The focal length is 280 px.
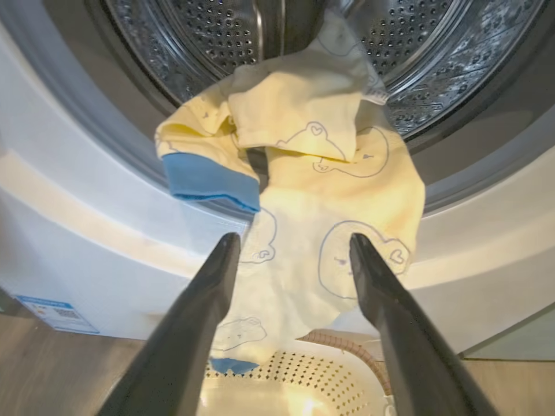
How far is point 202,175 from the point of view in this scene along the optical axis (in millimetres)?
185

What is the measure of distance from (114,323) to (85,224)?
0.209 m

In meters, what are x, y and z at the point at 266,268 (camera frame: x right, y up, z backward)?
(-0.009, -0.055, -0.259)

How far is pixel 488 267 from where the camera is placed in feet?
0.750

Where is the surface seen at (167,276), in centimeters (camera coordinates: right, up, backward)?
(-10.0, -6.3, -26.9)

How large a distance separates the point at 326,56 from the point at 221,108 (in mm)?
103

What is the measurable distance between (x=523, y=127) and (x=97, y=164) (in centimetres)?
28.1

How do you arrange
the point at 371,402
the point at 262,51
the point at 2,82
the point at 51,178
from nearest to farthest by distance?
the point at 2,82
the point at 51,178
the point at 371,402
the point at 262,51

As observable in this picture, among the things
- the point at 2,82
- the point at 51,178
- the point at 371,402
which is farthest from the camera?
the point at 371,402

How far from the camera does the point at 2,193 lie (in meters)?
0.202

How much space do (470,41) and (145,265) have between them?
0.484m

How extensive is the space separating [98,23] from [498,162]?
277 millimetres

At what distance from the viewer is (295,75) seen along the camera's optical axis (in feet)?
0.740

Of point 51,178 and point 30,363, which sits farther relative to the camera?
point 30,363

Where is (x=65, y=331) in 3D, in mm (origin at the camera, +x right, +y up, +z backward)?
(-324, -189, -447)

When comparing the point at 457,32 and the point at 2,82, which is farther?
the point at 457,32

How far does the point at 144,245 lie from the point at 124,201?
1.83 inches

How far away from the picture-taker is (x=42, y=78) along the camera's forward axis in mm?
159

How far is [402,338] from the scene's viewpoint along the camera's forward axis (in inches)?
2.57

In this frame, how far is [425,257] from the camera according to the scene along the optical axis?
248mm

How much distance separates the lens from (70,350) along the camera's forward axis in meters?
0.433

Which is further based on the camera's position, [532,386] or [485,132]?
[532,386]

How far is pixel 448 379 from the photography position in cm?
5.3
